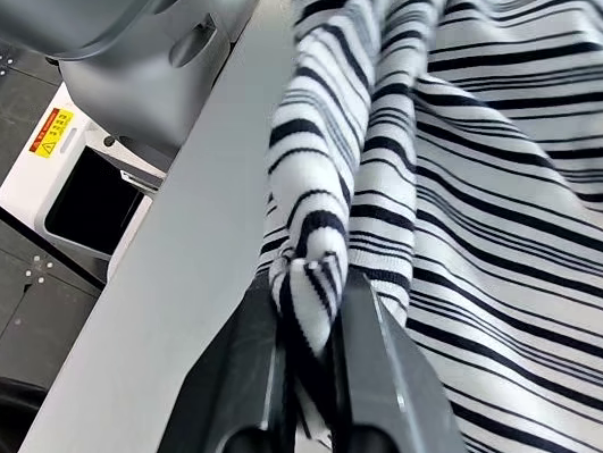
### I'm trying to figure out how much farther back the spot at column 73, row 148 is than the spot at column 518, row 184. Any idea? (Unit: cm) Just the number.
58.4

### Find the distance between the spot at column 518, row 184 and the spot at column 159, row 313. (Unit: cm) Just the number.
14.0

### Less than 24 cm between the lens and the spot at column 471, row 8?
yes

### Determine whether the spot at column 191, row 340 is located at a distance greater than 30 cm from the camera.
no

### I'd like the distance from the camera to the spot at column 159, row 313. (Unit: cm) Just the number.
14.0

